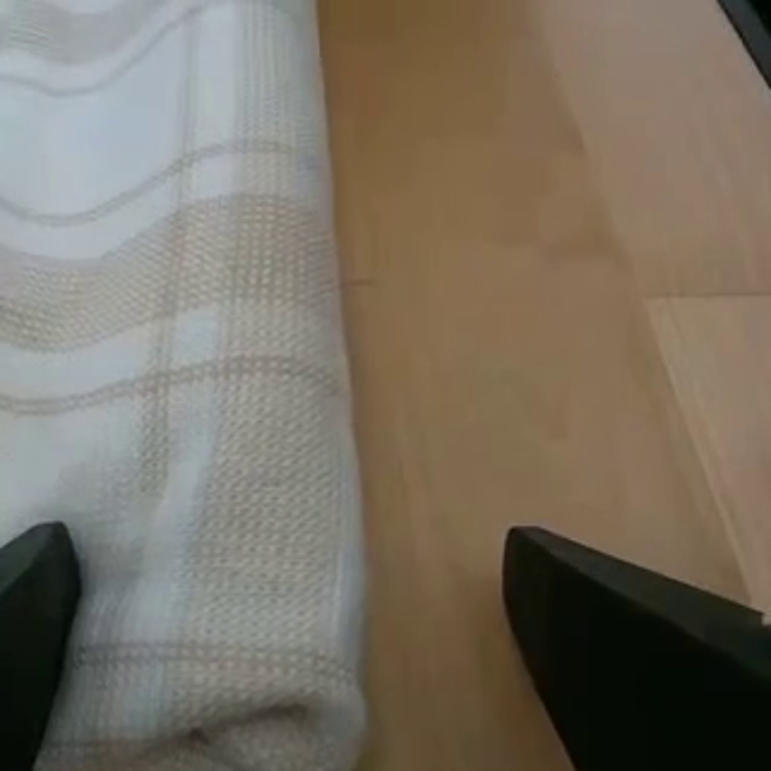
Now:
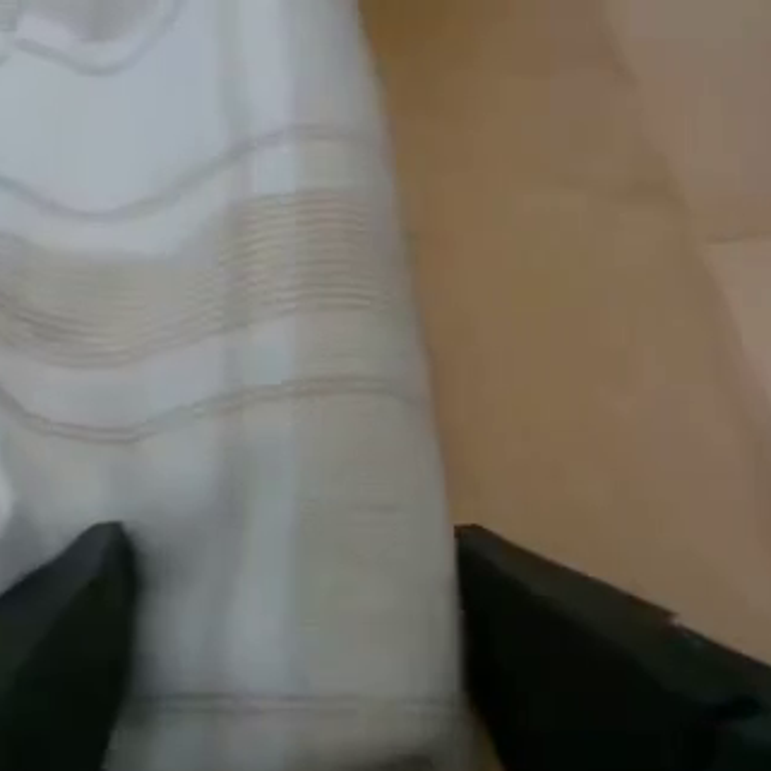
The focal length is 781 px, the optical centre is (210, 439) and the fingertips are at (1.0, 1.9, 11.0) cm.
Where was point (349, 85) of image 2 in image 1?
[294, 107]
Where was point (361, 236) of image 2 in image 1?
[291, 237]
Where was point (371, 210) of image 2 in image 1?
[302, 215]
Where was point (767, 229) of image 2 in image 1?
[703, 286]
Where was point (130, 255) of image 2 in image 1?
[80, 253]
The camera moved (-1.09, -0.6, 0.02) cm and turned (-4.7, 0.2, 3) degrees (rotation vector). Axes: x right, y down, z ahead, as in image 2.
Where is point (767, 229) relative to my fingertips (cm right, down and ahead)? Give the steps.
Same point in image 1: (703, 286)
Lens distortion: small
With the camera's turn undone = (703, 286) rotated by (4.7, -0.2, -3) degrees = (699, 192)
Disparity in x = 699 - 767 = -68 px
Pixels from centre = 699 - 210 = 489 px
Depth = (focal length × move right - pixels from centre × move ahead) / disparity = (781 × (-1.09) - 489 × 0.02) / (-68) = (-851.29 - 9.78) / (-68) = -861.07 / (-68) = 12.7 cm
Right of the camera ≈ 9.2 cm
Down from the camera ≈ -3.5 cm
From the fingertips = (right, down, depth) - fingertips = (9.2, -3.5, 12.7) - (1.0, 1.9, 11.0) = (8.2, -5.4, 1.7) cm
If I closed now, would that point be between the fingertips? no
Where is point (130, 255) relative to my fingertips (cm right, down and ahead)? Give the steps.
Same point in image 1: (80, 253)
Lens distortion: small
With the camera's turn undone = (80, 253) rotated by (4.7, -0.2, -3) degrees = (63, 191)
Disparity in x = 63 - 130 = -67 px
Pixels from centre = 63 - 210 = -147 px
Depth = (focal length × move right - pixels from centre × move ahead) / disparity = (781 × (-1.09) - (-147) × 0.02) / (-67) = (-851.29 - (-2.94)) / (-67) = -848.35 / (-67) = 12.7 cm
Right of the camera = (x - centre x) × depth / focal length = (130 - 210) × 12.7 / 781 = -1.3 cm
Down from the camera = (y - centre y) × depth / focal length = (255 - 439) × 12.7 / 781 = -3.0 cm
From the fingertips = (right, down, depth) - fingertips = (-1.3, -3.0, 12.7) - (1.0, 1.9, 11.0) = (-2.3, -4.9, 1.7) cm
If I closed now, would that point be between the fingertips? no
